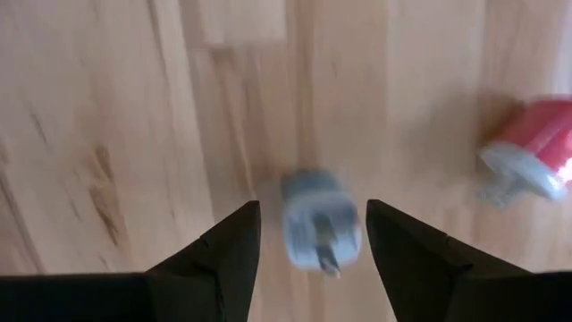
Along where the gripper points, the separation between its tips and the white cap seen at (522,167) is 0.6 inches.
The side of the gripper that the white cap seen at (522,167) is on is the right.
